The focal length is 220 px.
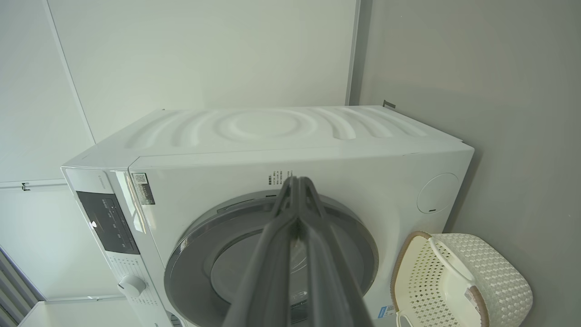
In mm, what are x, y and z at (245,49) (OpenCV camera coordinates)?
(-160, -411, 817)

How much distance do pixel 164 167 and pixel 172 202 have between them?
63 mm

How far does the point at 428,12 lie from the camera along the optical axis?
58.6 centimetres

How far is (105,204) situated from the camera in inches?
13.80

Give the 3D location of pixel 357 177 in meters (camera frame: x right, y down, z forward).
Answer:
(0.129, 0.030, 0.423)

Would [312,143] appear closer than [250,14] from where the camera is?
Yes

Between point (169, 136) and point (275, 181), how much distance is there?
23.3cm

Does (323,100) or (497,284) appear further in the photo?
(323,100)

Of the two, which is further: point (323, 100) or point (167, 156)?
point (323, 100)

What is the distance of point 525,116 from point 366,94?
59.0 cm

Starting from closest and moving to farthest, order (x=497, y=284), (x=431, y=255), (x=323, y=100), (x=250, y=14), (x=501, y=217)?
(x=497, y=284) → (x=501, y=217) → (x=431, y=255) → (x=250, y=14) → (x=323, y=100)

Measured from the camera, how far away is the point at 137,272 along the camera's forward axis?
43.1cm

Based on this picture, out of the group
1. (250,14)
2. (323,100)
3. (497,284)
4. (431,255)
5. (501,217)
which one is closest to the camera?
(497,284)

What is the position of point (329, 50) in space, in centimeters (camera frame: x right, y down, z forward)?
(15.9, -43.7, 87.6)

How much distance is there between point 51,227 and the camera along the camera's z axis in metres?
0.919

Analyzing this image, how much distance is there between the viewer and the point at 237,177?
0.380 metres

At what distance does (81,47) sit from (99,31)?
0.081 m

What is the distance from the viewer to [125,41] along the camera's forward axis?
720 mm

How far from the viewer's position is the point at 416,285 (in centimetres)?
57.5

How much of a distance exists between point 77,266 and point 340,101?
1.440 metres

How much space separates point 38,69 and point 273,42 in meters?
0.792

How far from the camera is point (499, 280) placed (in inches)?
13.87

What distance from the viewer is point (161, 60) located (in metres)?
0.766
